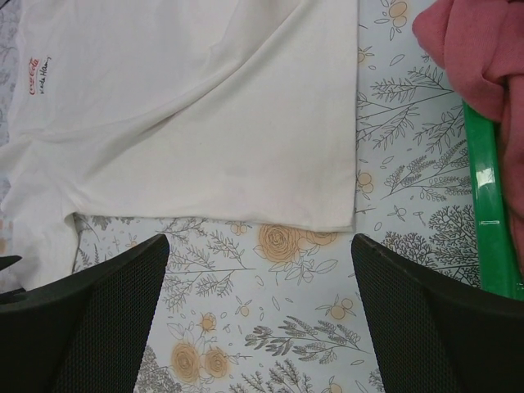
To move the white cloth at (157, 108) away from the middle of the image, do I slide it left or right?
left
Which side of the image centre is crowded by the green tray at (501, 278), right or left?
right
